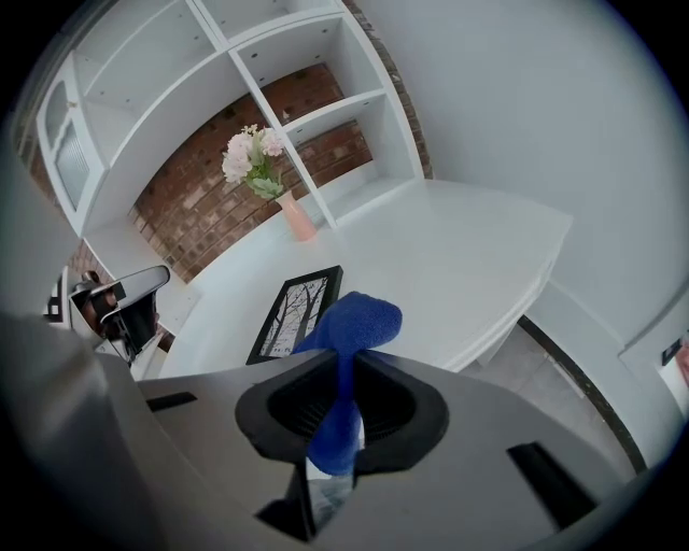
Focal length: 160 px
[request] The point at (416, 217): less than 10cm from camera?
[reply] no
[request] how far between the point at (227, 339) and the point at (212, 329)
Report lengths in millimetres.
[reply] about 109mm
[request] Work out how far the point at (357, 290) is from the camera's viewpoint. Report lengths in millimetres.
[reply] about 216mm
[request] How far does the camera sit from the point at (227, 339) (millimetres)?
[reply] about 262mm
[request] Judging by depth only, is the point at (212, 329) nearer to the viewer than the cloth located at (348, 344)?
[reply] no
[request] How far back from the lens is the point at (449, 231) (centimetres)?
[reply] about 21.9cm
